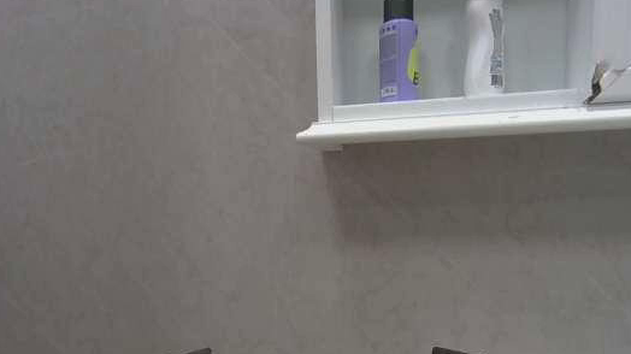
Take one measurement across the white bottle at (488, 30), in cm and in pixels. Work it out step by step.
Actual size ≈ 3.3 cm
Opposite edges: (467, 30), (503, 30)
Size in the image = 503 - 467 = 36 px
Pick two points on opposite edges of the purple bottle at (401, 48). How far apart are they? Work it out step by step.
Actual size ≈ 3.8 cm
Opposite edges: (379, 48), (418, 48)
Size in the image = 418 - 379 = 39 px
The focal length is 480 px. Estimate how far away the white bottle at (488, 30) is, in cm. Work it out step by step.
Depth = focal length * actual size / size in the image = 480 * 3.3 / 36 = 44.0 cm
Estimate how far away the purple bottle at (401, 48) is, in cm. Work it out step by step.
Depth = focal length * actual size / size in the image = 480 * 3.8 / 39 = 46.8 cm
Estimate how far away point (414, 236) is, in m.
0.622
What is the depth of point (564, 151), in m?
0.563
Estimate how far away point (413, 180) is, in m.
0.612
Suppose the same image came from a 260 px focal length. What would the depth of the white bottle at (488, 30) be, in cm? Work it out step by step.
Depth = focal length * actual size / size in the image = 260 * 3.3 / 36 = 23.8 cm
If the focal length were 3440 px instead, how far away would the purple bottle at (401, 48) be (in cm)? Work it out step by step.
Depth = focal length * actual size / size in the image = 3440 * 3.8 / 39 = 335.2 cm
